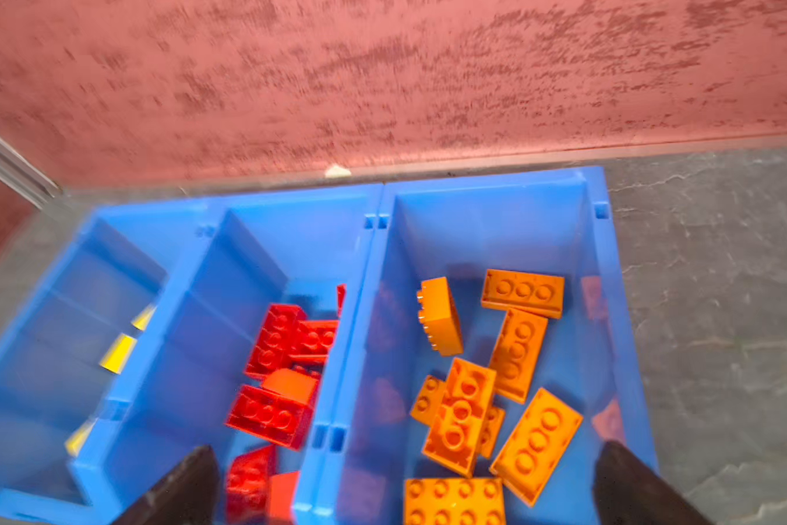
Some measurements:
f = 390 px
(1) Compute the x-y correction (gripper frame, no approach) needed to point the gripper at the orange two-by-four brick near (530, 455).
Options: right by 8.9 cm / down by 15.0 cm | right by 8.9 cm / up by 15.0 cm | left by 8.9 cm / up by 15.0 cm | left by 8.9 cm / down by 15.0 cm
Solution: right by 8.9 cm / down by 15.0 cm
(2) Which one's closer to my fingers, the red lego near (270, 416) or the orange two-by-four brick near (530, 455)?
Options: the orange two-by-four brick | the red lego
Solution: the orange two-by-four brick
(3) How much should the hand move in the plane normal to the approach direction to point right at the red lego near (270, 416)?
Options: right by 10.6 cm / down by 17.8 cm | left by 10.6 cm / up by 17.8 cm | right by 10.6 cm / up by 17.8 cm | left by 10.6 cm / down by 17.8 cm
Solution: left by 10.6 cm / down by 17.8 cm
